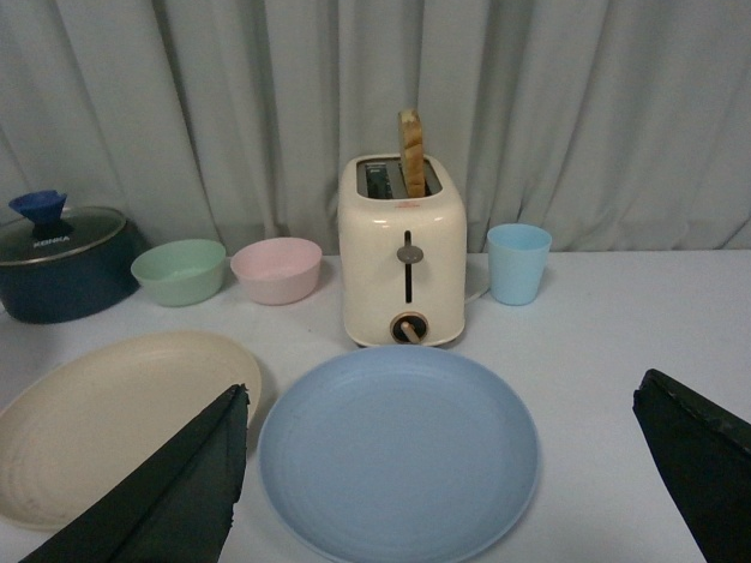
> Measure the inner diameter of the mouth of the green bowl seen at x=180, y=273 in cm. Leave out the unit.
11.4
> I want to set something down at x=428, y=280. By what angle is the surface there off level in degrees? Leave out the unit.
89
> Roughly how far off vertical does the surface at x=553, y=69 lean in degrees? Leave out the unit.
6
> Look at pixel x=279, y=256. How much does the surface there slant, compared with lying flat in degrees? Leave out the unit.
55
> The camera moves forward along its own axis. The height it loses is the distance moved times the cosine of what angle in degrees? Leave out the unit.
60
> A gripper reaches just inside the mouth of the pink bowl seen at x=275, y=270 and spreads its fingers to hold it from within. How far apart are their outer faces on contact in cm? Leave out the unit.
11.4
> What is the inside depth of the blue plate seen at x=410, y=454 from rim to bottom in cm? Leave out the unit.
2.3
